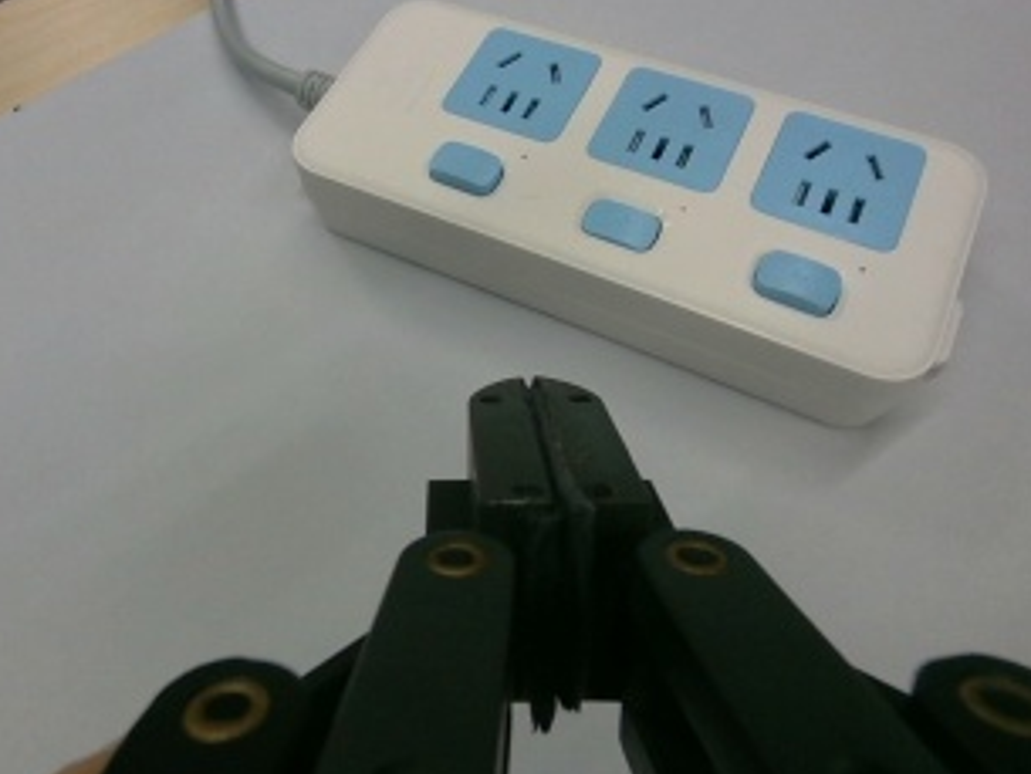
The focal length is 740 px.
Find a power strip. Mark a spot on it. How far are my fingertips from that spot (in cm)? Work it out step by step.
Where the fingertips would meet: at (532, 437), depth ≈ 11.4 cm
Power strip: at (650, 187), depth ≈ 18.1 cm
Ahead = object depth − fingertip depth = 18.1 − 11.4 = 6.7 cm
Right of the fingertips ≈ 3.5 cm
Down from the fingertips ≈ -5.7 cm
Distance = √(ahead² + right² + down²) = √(6.7² + 3.5² + (-5.7)²) = 9.5 cm
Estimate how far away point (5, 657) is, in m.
0.18
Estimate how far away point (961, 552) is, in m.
0.17
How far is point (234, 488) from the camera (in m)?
0.19
